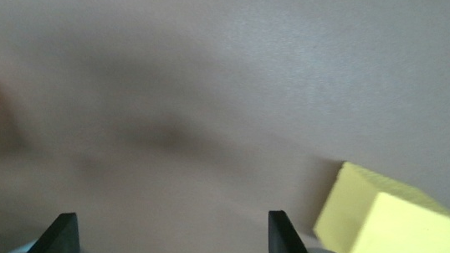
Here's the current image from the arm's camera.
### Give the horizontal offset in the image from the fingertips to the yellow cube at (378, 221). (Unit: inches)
right: 5.1 inches

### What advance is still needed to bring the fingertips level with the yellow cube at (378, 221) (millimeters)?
39 millimeters

